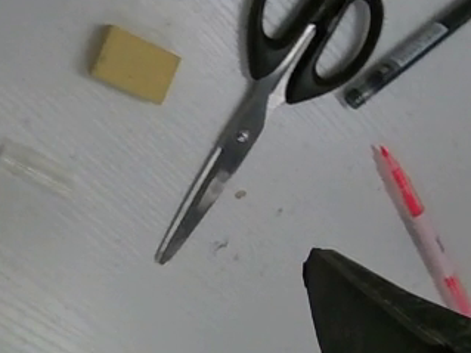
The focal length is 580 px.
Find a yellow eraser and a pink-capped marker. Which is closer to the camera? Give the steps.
Yellow eraser: at (130, 64), depth ≈ 23.2 cm
Pink-capped marker: at (412, 211), depth ≈ 30.4 cm
Depths: 23.2 < 30.4
Closer: yellow eraser
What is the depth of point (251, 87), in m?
0.26
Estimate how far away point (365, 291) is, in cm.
10.5
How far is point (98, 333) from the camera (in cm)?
27.7
